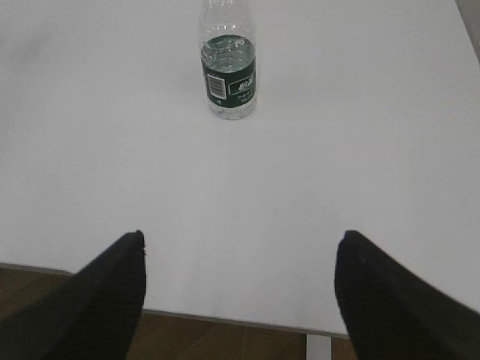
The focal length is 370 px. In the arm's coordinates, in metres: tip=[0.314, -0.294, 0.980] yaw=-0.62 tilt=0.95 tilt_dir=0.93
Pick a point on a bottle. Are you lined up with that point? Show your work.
Bottle: at (226, 24)
Going straight down, the gripper lands at: (226, 326)
Gap right in the image ≈ -0.002 m
Gap up in the image ≈ 0.260 m
Image right, in the arm's axes = (cos(yaw), sin(yaw)) = (cos(-0.62), sin(-0.62)) = (0.814, -0.581)
Image up, in the arm's axes = (-sin(yaw), cos(yaw)) = (0.581, 0.814)
Move = gap right * image right + gap up * image up = -0.002 * (0.814, -0.581) + 0.260 * (0.581, 0.814) = (0.149, 0.213) m
Target = tip + move = (0.314, -0.294) + (0.149, 0.213) = (0.463, -0.081) m
Length of the move = sqrt(0.149^2 + 0.213^2) = 0.260 m
Lined up (within 0.02 m)? 0.260 >= 0.02, so no
